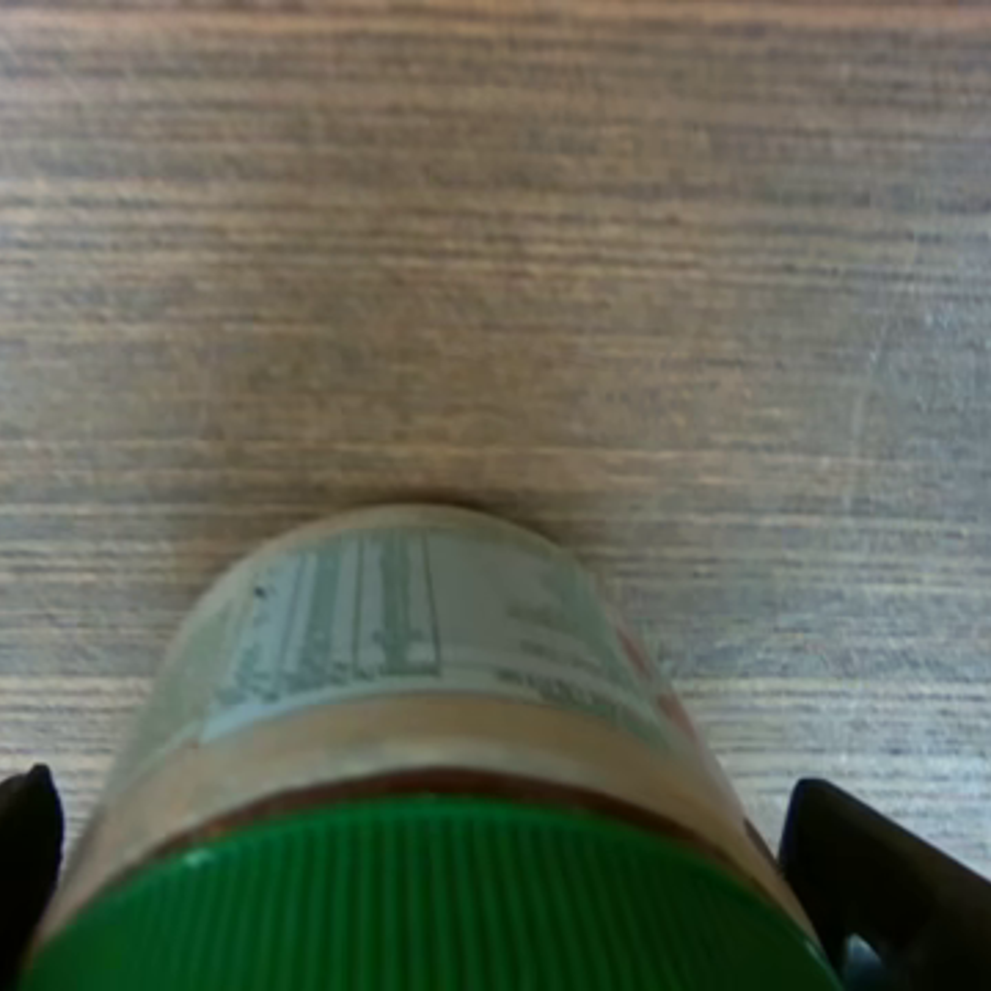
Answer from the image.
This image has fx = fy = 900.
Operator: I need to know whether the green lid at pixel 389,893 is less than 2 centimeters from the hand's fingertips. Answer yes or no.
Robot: No
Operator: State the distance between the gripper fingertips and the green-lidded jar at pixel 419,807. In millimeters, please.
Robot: 31
